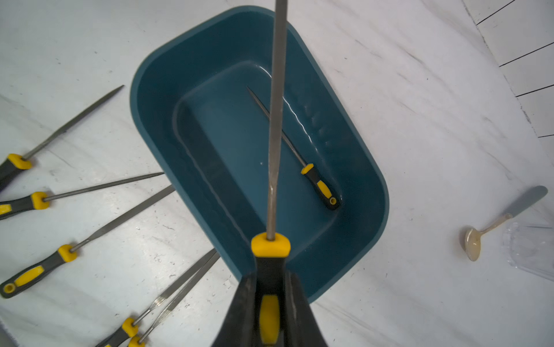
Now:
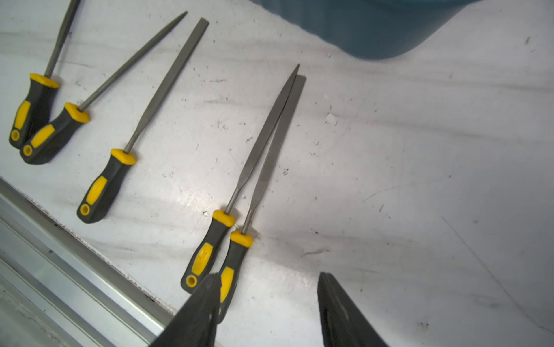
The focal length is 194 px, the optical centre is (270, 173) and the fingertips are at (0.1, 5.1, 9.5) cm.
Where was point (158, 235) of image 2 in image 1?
[69, 320]
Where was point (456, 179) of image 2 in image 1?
out of view
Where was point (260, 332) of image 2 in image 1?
out of view
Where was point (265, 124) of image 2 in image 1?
[188, 270]
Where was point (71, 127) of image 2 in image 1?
[27, 209]
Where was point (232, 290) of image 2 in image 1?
out of view
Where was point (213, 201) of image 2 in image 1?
[127, 309]
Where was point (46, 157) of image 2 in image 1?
out of view
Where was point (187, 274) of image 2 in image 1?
out of view
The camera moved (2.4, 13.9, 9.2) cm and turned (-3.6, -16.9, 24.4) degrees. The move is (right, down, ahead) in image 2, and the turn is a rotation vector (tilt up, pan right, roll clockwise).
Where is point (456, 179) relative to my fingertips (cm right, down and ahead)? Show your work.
In image 1: out of view, so can't triangulate
Depth by eye: about 13.0 cm
Right of the camera = (x - centre x) * depth / focal length = (456 - 270) * 13.0 / 194 = 12.5 cm
Down from the camera = (y - centre y) * depth / focal length = (179 - 173) * 13.0 / 194 = 0.4 cm
Offset = (right, down, depth) - fingertips = (12.5, 0.4, 13.0) - (0.1, 5.1, 9.5) = (12.4, -4.7, 3.5) cm
If I closed now, would that point be between the fingertips? no
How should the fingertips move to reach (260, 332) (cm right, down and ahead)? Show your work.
In image 1: out of view, so can't triangulate
Depth by eye: about 14.7 cm
Right of the camera: about -0.8 cm
Down from the camera: about 11.2 cm
Offset = (right, down, depth) - fingertips = (-0.8, 11.2, 14.7) - (0.1, 5.1, 9.5) = (-0.9, 6.1, 5.2) cm
If I closed now, would that point be between the fingertips? no
